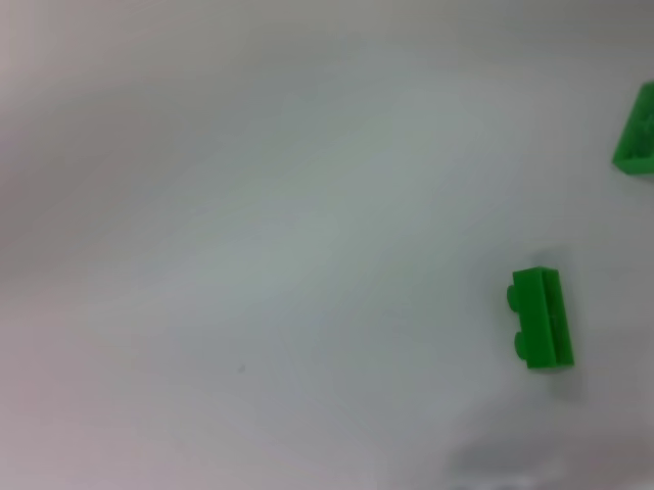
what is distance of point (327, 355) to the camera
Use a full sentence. Point (327, 355) is at a depth of 218 millimeters.
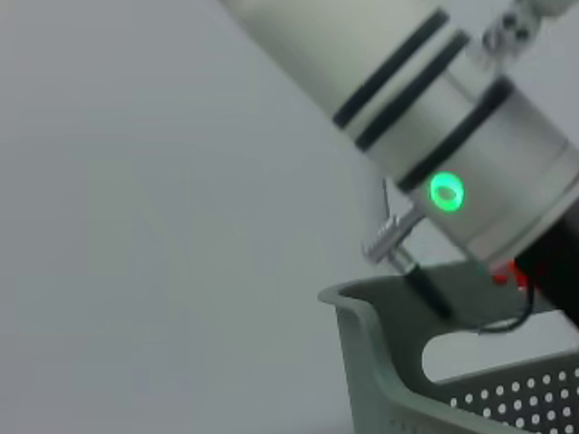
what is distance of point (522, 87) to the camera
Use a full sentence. Point (522, 87) is at a depth of 794 millimeters.
